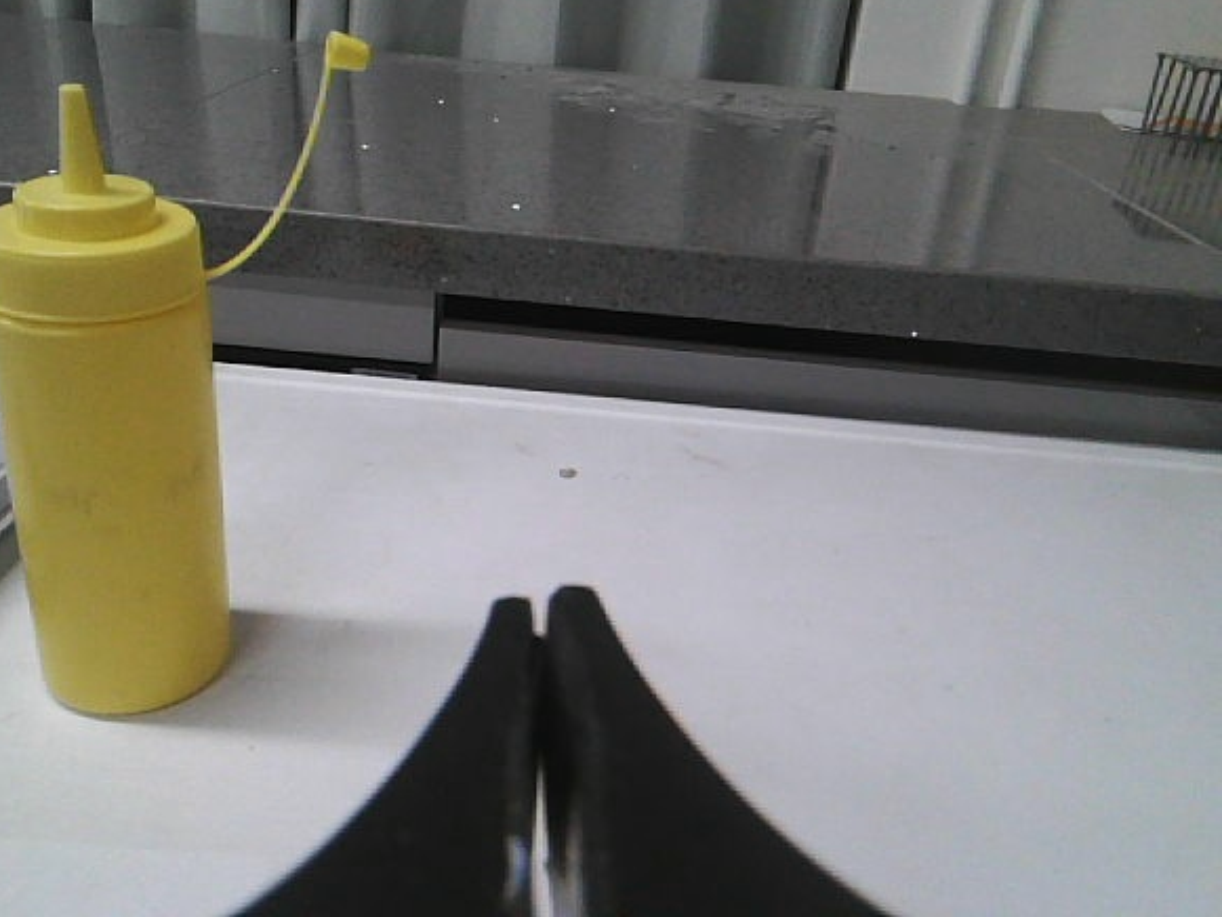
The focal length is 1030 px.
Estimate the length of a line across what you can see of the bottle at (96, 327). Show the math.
Real span ~ 19.9 cm
Opposite edges: (67, 85), (142, 709)
Span in pixels = sqrt((142 - 67)**2 + (709 - 85)**2) = 628 px
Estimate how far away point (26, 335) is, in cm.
28.6
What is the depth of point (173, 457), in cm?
31.5
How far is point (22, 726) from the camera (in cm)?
34.2
